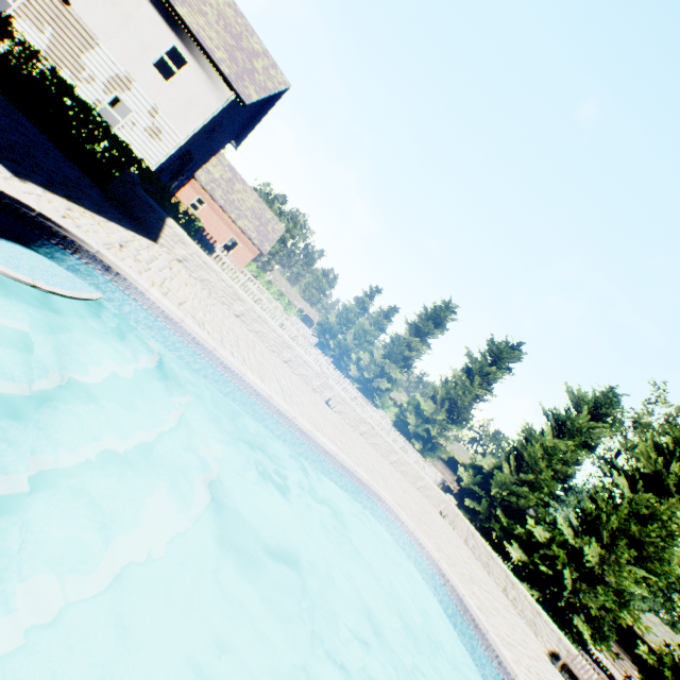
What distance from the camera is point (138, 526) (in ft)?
17.3

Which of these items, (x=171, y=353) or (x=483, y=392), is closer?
(x=171, y=353)

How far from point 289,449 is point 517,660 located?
7.25m

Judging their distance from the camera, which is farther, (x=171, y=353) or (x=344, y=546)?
(x=344, y=546)

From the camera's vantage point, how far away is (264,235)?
39.8 meters

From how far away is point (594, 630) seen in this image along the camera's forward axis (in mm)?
13969

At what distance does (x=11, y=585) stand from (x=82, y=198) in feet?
24.0

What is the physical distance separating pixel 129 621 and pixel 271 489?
14.3ft

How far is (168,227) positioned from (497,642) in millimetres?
13750

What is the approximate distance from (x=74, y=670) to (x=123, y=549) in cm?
133

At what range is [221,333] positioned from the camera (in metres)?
8.56

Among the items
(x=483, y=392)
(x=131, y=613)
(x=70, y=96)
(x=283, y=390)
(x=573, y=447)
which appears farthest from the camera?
(x=483, y=392)

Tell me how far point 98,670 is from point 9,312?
4.36 metres

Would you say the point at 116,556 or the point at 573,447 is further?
the point at 573,447

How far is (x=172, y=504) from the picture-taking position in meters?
6.20

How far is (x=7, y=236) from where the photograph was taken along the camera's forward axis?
4.96 meters

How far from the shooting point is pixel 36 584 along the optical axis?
367 cm

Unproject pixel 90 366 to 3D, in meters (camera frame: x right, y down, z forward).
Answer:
(-4.08, 0.43, 5.57)

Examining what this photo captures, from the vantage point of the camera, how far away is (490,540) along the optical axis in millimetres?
19109

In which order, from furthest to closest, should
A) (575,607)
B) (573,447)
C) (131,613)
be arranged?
(573,447) > (575,607) > (131,613)

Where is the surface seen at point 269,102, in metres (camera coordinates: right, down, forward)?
(-4.82, -16.20, 23.19)

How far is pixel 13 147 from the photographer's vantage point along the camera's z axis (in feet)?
20.6

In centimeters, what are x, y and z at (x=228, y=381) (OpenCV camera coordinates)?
(-242, 92, 743)
